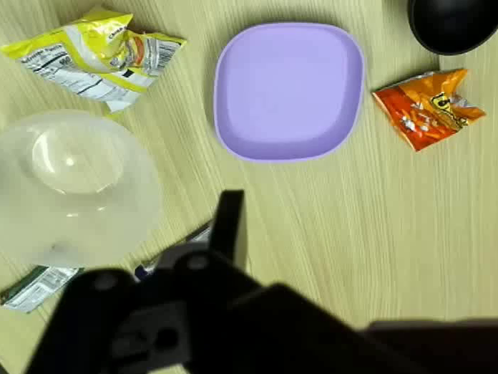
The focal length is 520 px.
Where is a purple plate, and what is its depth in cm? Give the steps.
Position in the image: (290, 92)
Endpoints: (213, 92), (363, 92)
Size in pixels = 363 - 213 = 150 px
Actual size ≈ 18.7 cm
Distance = focal length × actual size / size in pixels = 520 × 18.7 / 150 = 64.8 cm
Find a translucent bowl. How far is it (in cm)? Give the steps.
Position in the image: (66, 190)
Endpoints: (64, 110), (64, 268)
Size in pixels = 268 - 110 = 158 px
Actual size ≈ 19.2 cm
Distance = focal length × actual size / size in pixels = 520 × 19.2 / 158 = 63.2 cm
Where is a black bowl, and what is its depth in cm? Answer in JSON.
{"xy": [462, 1], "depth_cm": 62.9}
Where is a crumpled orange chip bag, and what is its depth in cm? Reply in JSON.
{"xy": [429, 107], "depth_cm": 67.0}
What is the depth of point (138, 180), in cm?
65.8
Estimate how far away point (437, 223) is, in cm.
84.7
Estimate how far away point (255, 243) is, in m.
0.78
